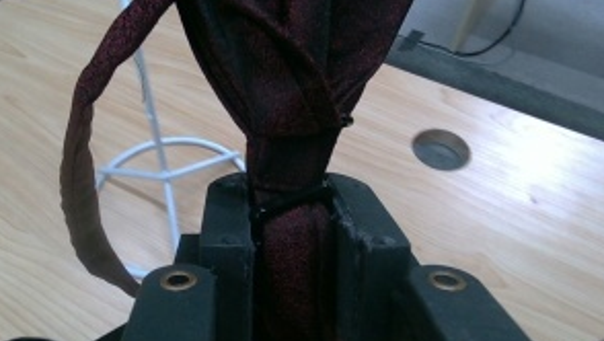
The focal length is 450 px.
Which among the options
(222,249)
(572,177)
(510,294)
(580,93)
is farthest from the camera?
(580,93)

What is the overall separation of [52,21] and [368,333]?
21.95 inches

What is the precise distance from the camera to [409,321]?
72mm

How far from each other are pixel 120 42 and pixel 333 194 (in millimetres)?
52

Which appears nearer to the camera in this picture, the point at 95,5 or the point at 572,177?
the point at 572,177

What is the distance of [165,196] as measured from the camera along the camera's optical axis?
12.87 inches

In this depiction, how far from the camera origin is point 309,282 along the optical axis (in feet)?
0.29

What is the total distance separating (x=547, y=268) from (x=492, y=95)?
123.8cm

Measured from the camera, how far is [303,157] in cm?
9.1

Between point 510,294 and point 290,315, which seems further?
point 510,294

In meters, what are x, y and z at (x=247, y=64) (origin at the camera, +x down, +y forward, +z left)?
(-0.019, 0.082, 0.010)

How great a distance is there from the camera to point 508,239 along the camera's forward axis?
13.74 inches

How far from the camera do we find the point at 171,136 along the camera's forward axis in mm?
393

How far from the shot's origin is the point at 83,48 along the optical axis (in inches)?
18.49

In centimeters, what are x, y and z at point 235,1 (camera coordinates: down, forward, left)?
(-2.8, 7.4, 1.1)

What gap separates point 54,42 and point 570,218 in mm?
525

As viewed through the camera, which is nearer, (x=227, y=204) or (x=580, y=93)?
(x=227, y=204)

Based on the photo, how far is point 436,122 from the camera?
0.43m

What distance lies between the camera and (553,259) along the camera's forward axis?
0.34m

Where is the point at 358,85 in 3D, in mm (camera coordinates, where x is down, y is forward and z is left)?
(-16, 88, -11)

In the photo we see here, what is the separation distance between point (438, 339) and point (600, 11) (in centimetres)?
207.1

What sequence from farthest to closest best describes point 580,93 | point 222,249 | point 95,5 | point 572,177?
point 580,93, point 95,5, point 572,177, point 222,249

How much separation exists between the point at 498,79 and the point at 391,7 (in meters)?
1.57
